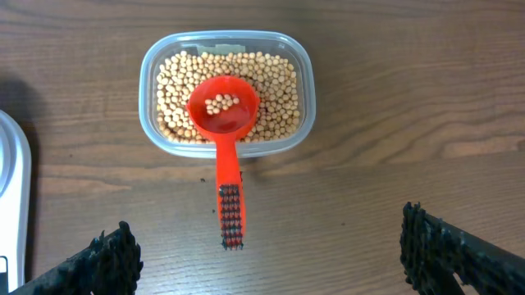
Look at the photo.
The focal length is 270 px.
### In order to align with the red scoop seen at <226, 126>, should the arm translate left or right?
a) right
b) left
b)

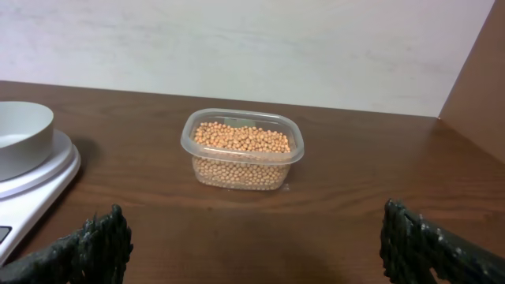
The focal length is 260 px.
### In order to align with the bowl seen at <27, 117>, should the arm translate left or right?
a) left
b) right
a)

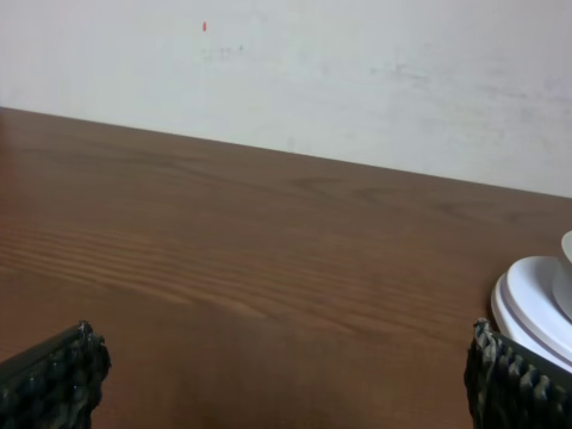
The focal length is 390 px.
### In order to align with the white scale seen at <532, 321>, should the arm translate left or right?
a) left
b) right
b)

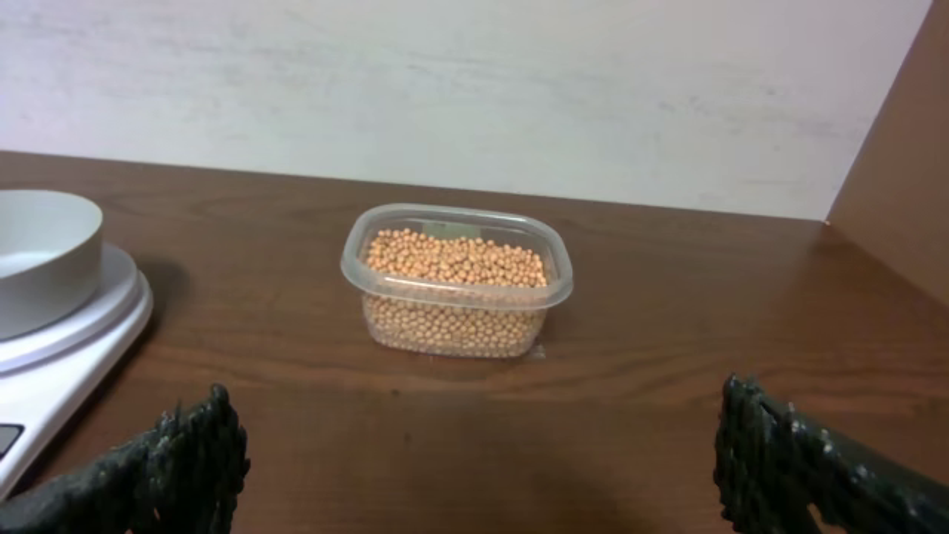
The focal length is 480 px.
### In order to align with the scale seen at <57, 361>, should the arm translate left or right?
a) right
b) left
b)

